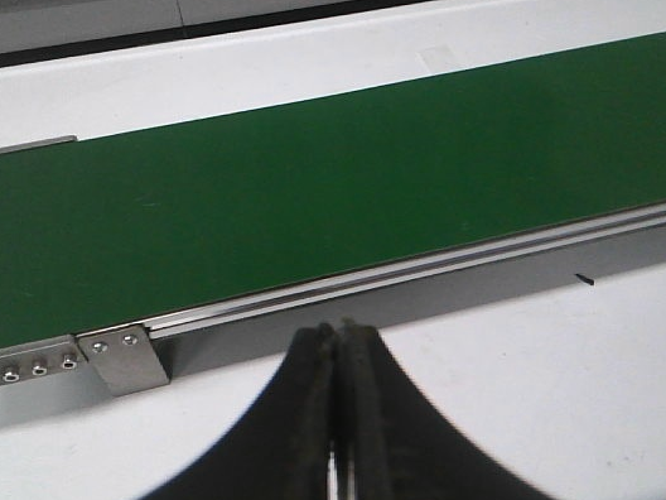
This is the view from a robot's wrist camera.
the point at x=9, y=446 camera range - 36 centimeters
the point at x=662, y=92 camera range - 42 centimeters
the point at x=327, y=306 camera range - 41 centimeters
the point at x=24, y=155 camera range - 40 centimeters
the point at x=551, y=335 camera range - 39 centimeters
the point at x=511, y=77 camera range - 44 centimeters
